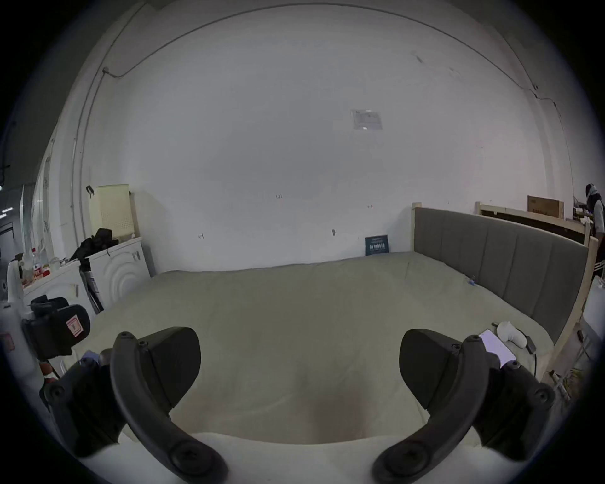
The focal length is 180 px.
Would you say point <425, 249> is behind point <376, 247>, depth-wise, from the camera's view?
A: Yes
B: No
Answer: B
Let me know the depth of point <220, 112>.
A: 18.8 cm
B: 32.9 cm
C: 100.4 cm
D: 57.5 cm
Answer: C
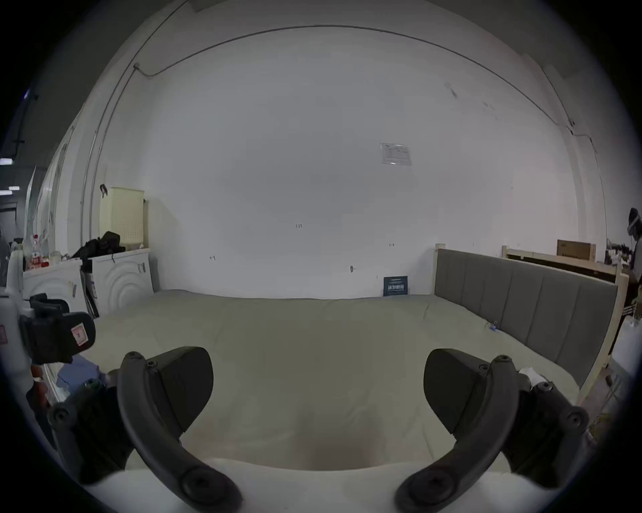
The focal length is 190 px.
Let me know the depth of point <401, 127>.
A: 76.6 cm
B: 111.6 cm
Answer: B
